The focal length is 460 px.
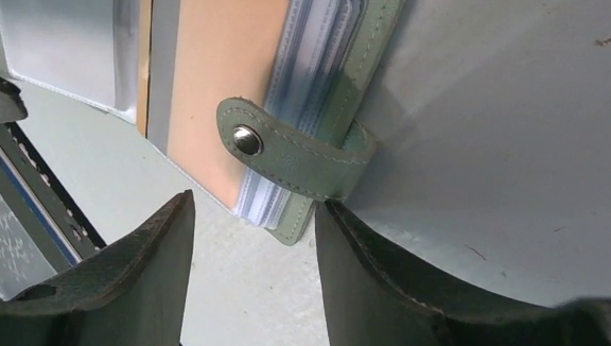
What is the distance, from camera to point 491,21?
0.321ft

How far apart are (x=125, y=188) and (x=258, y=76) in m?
0.15

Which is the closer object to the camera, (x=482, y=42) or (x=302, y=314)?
(x=482, y=42)

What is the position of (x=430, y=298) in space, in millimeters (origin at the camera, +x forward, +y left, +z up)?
(73, -19, -19)

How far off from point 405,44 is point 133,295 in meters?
0.08

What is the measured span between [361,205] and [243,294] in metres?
0.10

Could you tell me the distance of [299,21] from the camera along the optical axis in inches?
4.31

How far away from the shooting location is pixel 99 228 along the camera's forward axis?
293mm

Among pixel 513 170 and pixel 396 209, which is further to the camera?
pixel 396 209

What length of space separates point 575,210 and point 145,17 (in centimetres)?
12.9

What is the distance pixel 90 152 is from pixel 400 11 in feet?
0.66

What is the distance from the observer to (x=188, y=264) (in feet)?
0.44

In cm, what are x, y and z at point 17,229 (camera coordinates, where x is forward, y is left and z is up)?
(41.7, 27.9, -5.5)

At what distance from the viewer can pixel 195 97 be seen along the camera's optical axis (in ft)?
0.47

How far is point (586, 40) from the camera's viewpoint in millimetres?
90

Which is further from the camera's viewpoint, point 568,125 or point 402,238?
point 402,238

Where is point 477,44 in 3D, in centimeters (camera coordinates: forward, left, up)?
(10.1, -3.7, 2.8)

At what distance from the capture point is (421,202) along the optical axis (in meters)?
0.13

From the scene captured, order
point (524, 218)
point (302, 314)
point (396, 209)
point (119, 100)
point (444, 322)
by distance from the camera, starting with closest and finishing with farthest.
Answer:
point (444, 322) → point (524, 218) → point (396, 209) → point (119, 100) → point (302, 314)

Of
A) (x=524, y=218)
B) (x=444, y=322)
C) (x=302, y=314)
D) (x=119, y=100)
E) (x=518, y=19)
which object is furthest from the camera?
(x=302, y=314)

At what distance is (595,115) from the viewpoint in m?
0.10

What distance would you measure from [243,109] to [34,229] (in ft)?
1.12

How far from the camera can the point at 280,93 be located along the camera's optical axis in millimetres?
122
